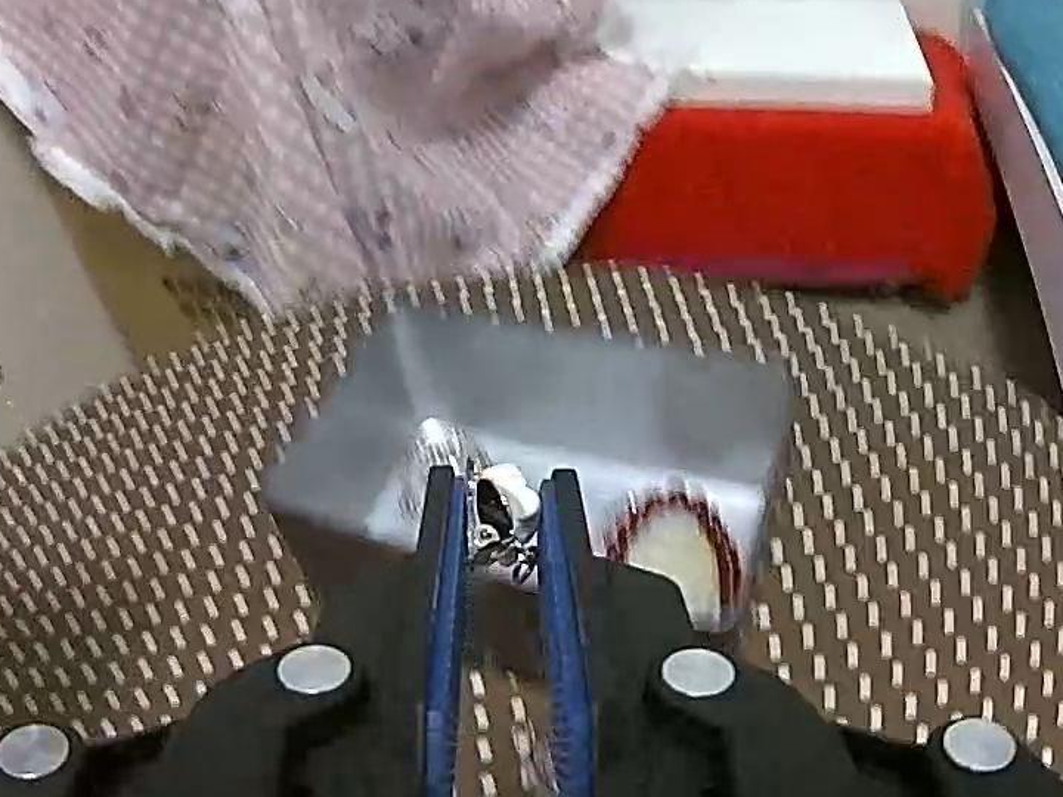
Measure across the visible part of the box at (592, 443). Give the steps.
Real size ~ 16.5 cm
Edge pixels: (272, 466), (790, 430)
Size in pixels = sqrt((790 - 272)**2 + (466 - 430)**2) = 519 px
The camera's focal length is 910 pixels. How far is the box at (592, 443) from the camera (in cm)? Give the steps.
Depth = focal length * real size / size in pixels = 910 * 16.5 / 519 = 28.9 cm
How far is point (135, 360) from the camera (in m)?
1.283
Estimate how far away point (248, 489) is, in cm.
34.9
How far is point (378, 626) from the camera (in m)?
0.084
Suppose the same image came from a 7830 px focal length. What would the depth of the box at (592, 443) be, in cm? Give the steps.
Depth = focal length * real size / size in pixels = 7830 * 16.5 / 519 = 248.9 cm
